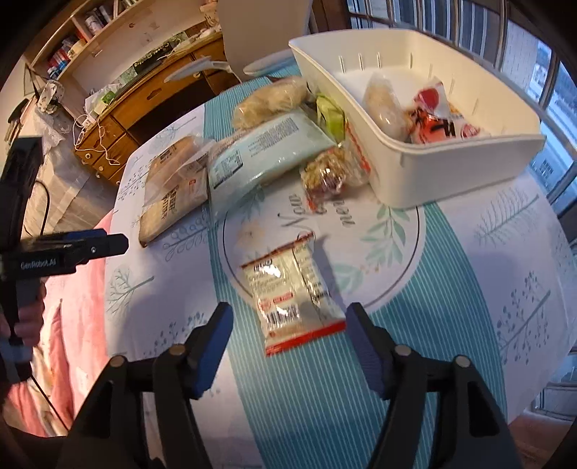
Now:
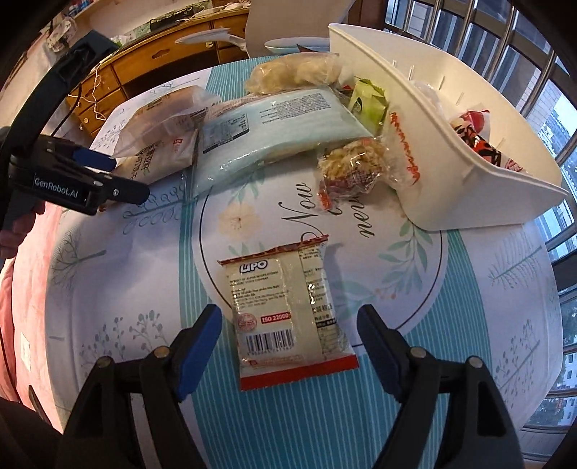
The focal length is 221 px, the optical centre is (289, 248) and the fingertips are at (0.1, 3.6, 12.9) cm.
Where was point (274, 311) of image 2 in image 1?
[281, 294]
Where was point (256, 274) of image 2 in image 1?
[265, 270]
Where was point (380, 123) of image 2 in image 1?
[342, 130]
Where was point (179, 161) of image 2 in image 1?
[197, 199]
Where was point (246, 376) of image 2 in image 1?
[269, 345]
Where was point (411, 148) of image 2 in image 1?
[362, 149]
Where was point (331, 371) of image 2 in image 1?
[328, 333]
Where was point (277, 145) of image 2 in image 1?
[265, 171]
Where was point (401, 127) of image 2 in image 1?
[352, 132]
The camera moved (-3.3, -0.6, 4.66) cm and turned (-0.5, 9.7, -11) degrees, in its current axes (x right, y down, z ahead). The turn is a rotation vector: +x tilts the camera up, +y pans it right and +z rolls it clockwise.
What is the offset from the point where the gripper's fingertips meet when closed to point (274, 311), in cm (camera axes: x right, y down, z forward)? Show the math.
Same point in image 1: (281, 294)
Lens distortion: small
With the camera's turn undone = (281, 294) rotated by (0.5, -9.7, 11) degrees = (234, 287)
Disparity in x = 234 − 274 = -40 px
Pixels from centre = 234 − 289 = -55 px
Depth = (focal length × move right − pixels from centre × move ahead) / disparity = (221 × (-3.3) − (-55) × 4.66) / (-40) = (-729.3 − (-256.3)) / (-40) = -473 / (-40) = 11.8 cm
Right of the camera = (x − centre x) × depth / focal length = (274 − 289) × 11.8 / 221 = -0.8 cm
Down from the camera = (y − centre y) × depth / focal length = (311 − 248) × 11.8 / 221 = 3.4 cm
From the fingertips = (right, down, depth) − fingertips = (-0.8, 3.4, 11.8) − (0.1, 3.6, 12.9) = (-0.9, -0.2, -1.1) cm
Is that point where the fingertips would close? yes
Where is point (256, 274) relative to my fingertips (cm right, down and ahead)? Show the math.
Same point in image 1: (265, 270)
Lens distortion: small
With the camera's turn undone = (265, 270) rotated by (0.5, -9.7, 11) degrees = (223, 260)
Disparity in x = 223 − 256 = -33 px
Pixels from centre = 223 − 289 = -66 px
Depth = (focal length × move right − pixels from centre × move ahead) / disparity = (221 × (-3.3) − (-66) × 4.66) / (-33) = (-729.3 − (-307.56)) / (-33) = -421.74 / (-33) = 12.8 cm
Right of the camera = (x − centre x) × depth / focal length = (256 − 289) × 12.8 / 221 = -1.9 cm
Down from the camera = (y − centre y) × depth / focal length = (274 − 248) × 12.8 / 221 = 1.5 cm
From the fingertips = (right, down, depth) − fingertips = (-1.9, 1.5, 12.8) − (0.1, 3.6, 12.9) = (-2.0, -2.1, -0.1) cm
Is that point where the fingertips would close? no
